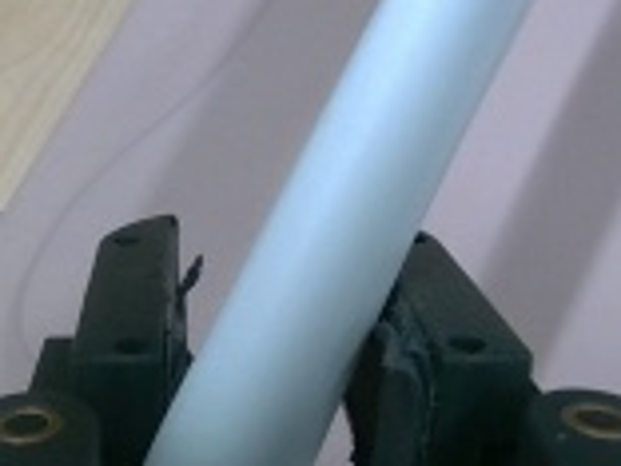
<question>Calculate the distance from point (228, 157) to the handle near (336, 209). I need it in mm. Roughly is fine.</question>
<answer>Estimated: 119 mm.</answer>
<question>Looking at this photo, what's the depth of point (228, 157)? I need it in mm. Roughly is fine.</question>
<answer>Estimated at 209 mm.</answer>
<question>camera to the handle near (336, 209) distance pls
I need it in mm. Roughly is fine.</question>
<answer>The camera is 93 mm from the handle near (336, 209).</answer>
<question>Range to point (73, 149)? I need it in mm. Roughly is fine.</question>
<answer>Looks like 202 mm.</answer>
